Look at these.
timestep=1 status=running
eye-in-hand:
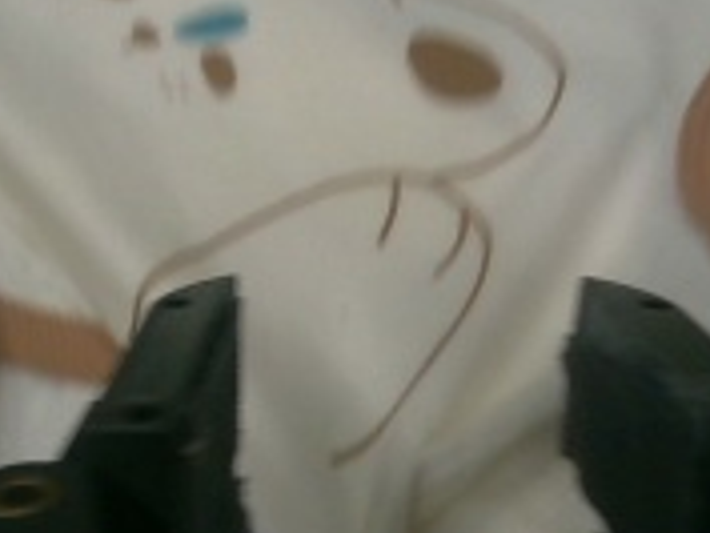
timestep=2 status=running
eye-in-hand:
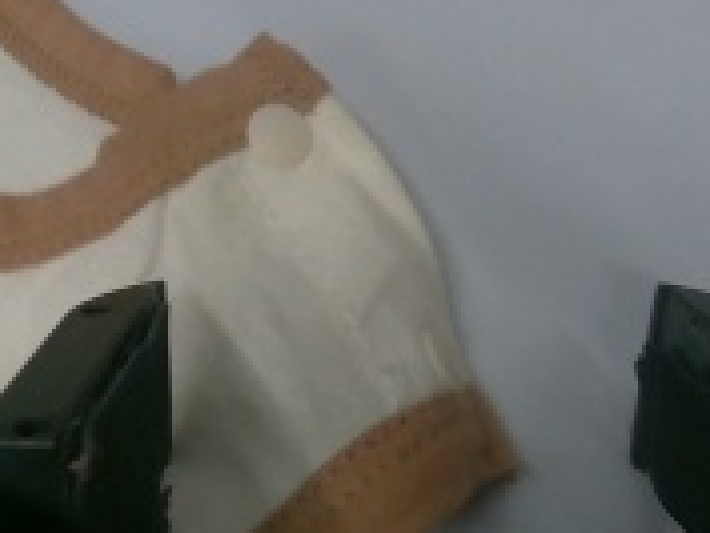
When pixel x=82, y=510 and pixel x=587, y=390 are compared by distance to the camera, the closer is pixel x=82, y=510.
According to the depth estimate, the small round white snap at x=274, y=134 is 11.9 cm from the camera.
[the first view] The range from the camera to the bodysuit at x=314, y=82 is 19.1 cm.
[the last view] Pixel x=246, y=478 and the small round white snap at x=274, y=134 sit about 4.7 cm from each other.
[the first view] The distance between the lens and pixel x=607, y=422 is 8.9 cm.
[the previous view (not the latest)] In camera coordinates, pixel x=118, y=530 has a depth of 7.3 cm.
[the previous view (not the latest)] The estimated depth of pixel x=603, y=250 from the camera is 16.3 cm.
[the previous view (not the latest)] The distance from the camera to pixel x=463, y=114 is 18.3 cm.
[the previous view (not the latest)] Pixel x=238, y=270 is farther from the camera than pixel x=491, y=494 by 2.5 cm.
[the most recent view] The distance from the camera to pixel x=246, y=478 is 9.8 cm.
